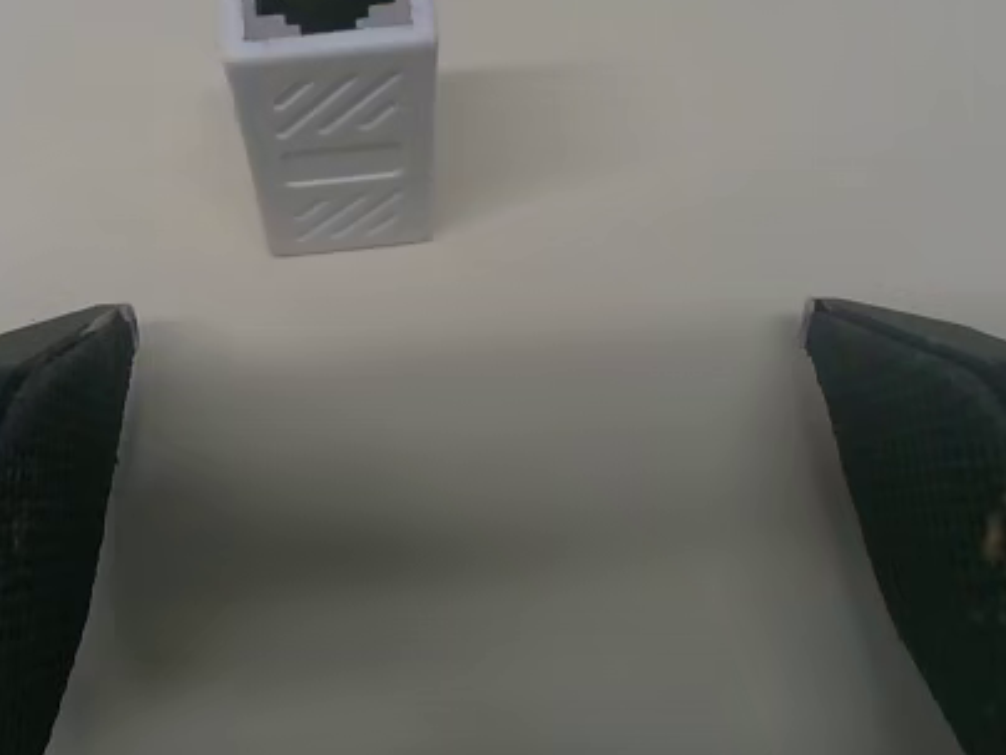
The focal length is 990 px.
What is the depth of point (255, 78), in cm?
8.9
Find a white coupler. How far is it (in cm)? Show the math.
Pixel: (329, 88)
Endpoints: (235, 99), (433, 80)
Size in pixels = sqrt((433 - 235)^2 + (99 - 80)^2) = 199 px
True size ≈ 1.8 cm
Distance from the camera = focal length * true size / size in pixels = 990 * 1.8 / 199 = 9.0 cm
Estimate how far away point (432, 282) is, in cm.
11.1
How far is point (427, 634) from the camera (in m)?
0.091
